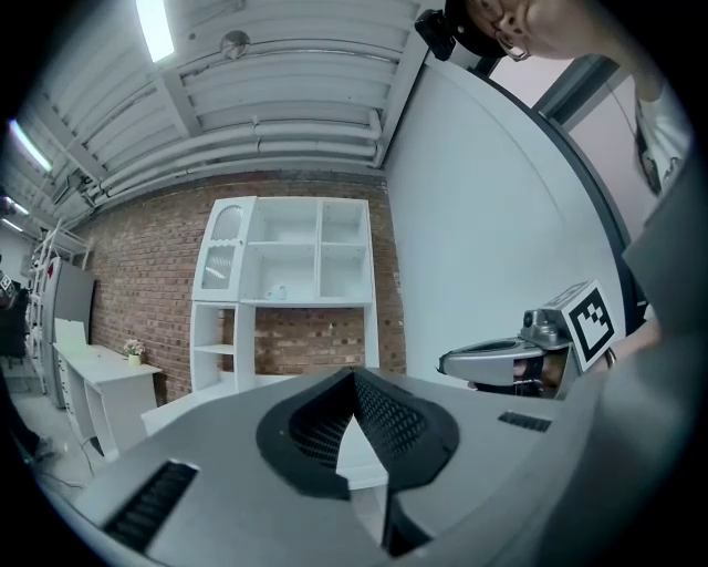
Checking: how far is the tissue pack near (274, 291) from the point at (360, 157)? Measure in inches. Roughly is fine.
Estimated: 53 inches.
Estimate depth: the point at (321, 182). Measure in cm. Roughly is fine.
It's 135 centimetres away.
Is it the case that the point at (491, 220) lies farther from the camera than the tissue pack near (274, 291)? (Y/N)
N.
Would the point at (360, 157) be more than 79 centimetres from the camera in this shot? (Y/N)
Y.
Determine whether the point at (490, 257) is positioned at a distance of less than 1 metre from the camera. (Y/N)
Y.
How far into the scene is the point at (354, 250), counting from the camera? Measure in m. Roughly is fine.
Looks like 0.97 metres.
